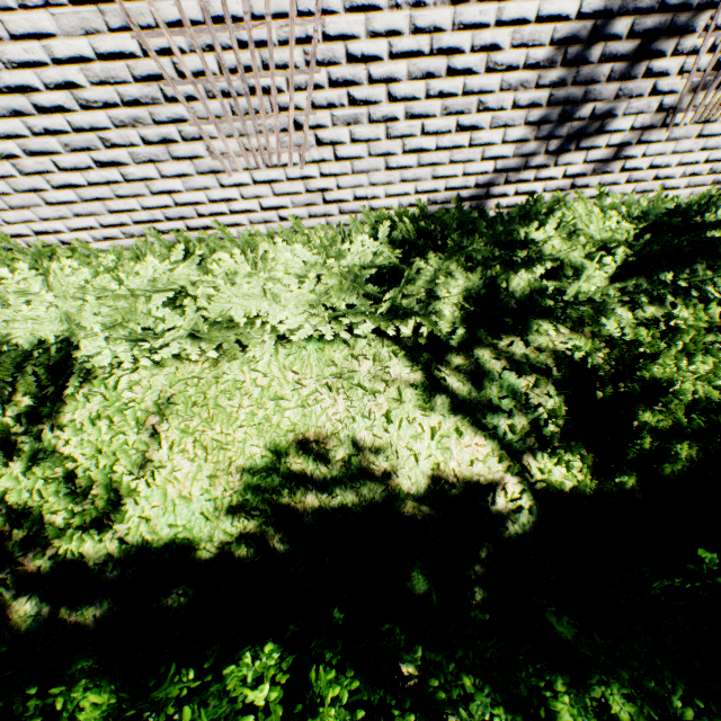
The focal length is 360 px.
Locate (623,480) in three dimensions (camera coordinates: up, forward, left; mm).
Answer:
(-1050, 3154, -2302)

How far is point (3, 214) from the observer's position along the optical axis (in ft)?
8.87

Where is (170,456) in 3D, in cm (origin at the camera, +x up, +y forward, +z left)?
(-78, 292, 154)

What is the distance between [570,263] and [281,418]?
2.90 meters

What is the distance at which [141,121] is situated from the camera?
2.32 meters

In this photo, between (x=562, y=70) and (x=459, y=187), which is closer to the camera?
(x=562, y=70)

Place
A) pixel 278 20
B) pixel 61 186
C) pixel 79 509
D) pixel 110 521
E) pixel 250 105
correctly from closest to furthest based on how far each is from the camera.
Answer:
pixel 278 20 → pixel 250 105 → pixel 61 186 → pixel 110 521 → pixel 79 509

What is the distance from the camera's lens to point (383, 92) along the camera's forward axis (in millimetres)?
2371

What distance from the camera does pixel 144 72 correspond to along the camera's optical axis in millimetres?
2119

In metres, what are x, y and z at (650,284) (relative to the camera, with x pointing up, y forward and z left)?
(0.64, 3.04, -2.45)

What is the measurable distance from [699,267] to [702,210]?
0.50 metres

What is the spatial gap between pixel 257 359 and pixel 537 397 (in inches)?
97.8

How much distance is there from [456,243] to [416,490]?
1.98 metres

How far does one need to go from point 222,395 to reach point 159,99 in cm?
218

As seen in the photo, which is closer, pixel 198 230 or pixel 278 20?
pixel 278 20

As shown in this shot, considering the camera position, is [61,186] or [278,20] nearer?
[278,20]

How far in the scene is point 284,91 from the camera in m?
2.29

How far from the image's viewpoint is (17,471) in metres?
3.07

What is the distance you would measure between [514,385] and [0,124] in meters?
4.03

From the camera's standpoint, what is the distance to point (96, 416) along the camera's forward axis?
2971 millimetres

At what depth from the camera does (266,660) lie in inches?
68.0

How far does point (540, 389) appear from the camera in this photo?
10.1 feet

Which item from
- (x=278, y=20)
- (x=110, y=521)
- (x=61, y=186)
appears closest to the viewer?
(x=278, y=20)
